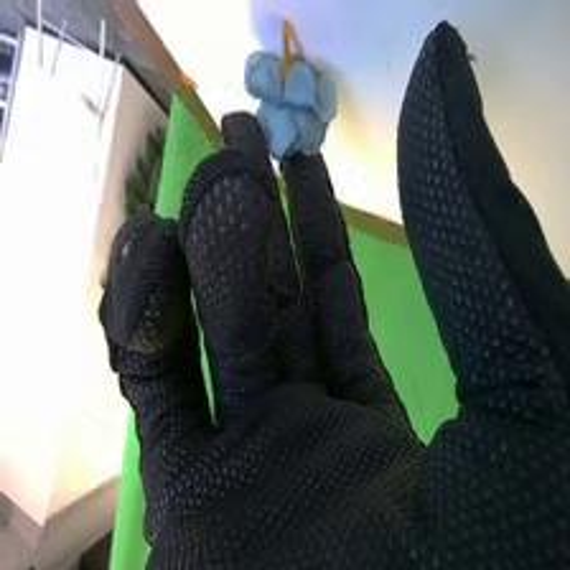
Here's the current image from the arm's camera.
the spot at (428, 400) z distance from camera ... 63 centimeters.
